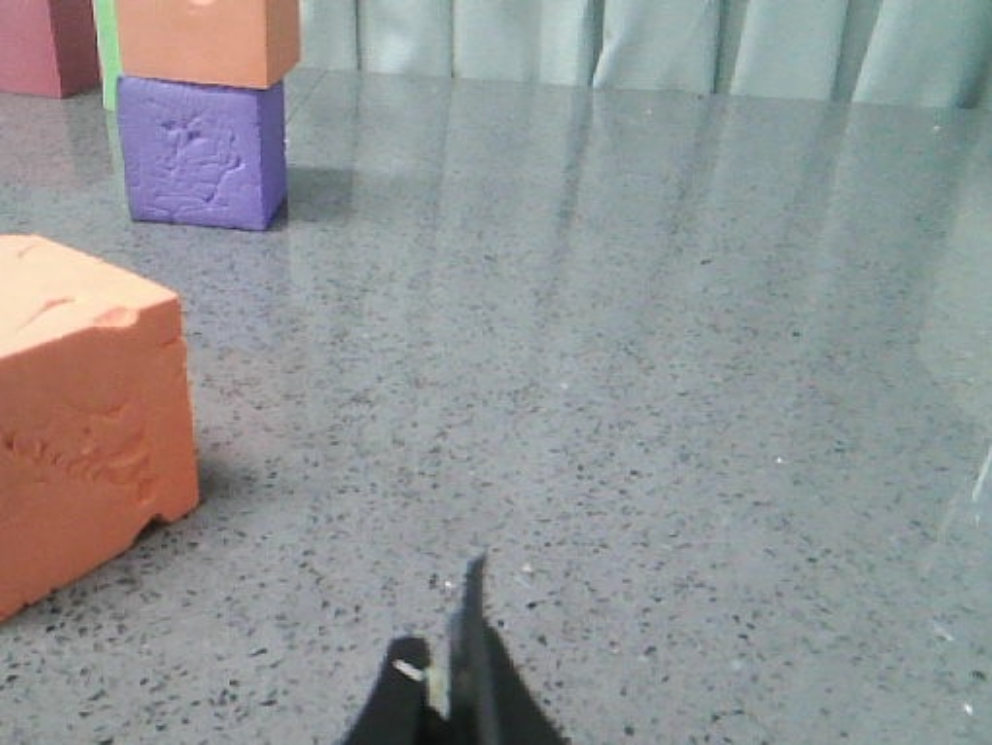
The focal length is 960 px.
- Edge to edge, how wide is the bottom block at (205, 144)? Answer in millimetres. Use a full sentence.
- The estimated width of the bottom block at (205, 144) is 68 mm.
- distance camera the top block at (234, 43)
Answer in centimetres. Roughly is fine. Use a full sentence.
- Along the camera's viewing axis, the top block at (234, 43) is 38 cm out.
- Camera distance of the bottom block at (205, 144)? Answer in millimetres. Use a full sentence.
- The distance from the camera to the bottom block at (205, 144) is 399 mm.
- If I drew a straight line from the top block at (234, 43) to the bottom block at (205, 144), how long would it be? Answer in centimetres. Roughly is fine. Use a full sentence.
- The bottom block at (205, 144) lies at a distance from the top block at (234, 43) of about 4 cm.
